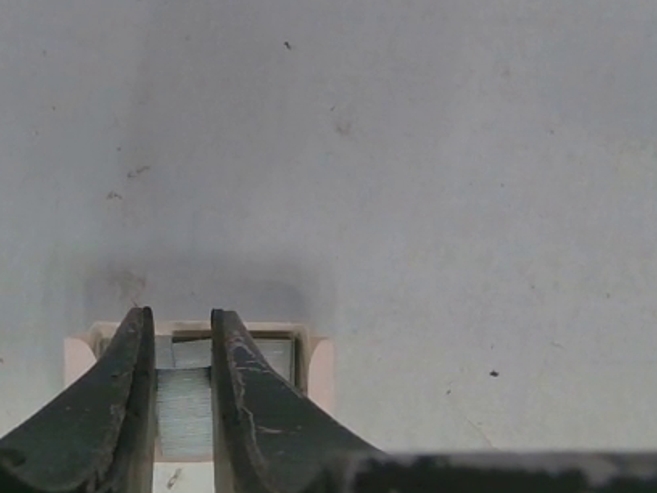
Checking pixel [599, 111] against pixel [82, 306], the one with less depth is pixel [82, 306].
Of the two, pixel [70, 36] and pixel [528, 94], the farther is pixel [528, 94].
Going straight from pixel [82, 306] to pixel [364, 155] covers 85 millimeters.
